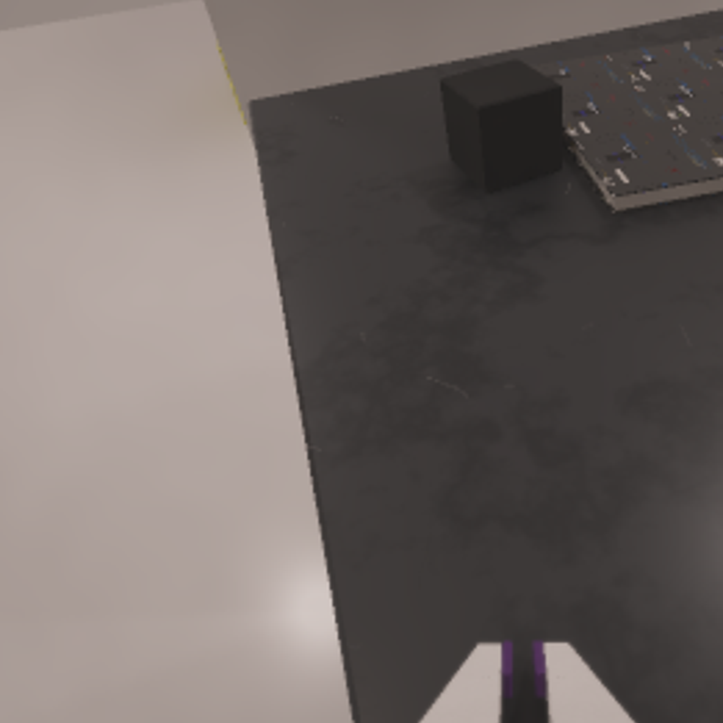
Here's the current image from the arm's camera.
(1) Does the camera see the cube @ (502, 123) at a greater distance than point (264, 500)? Reply YES or NO.
Solution: NO.
(2) Where along the depth axis is point (408, 630), counting from the camera? Give it in cm.
Solution: About 16.0cm.
(3) Which has the larger depth value, point (34, 644) or point (660, 328)?
Solution: Point (34, 644).
(4) I'd like the distance from the camera to point (552, 109). Give it in cm.
Solution: About 28.5cm.
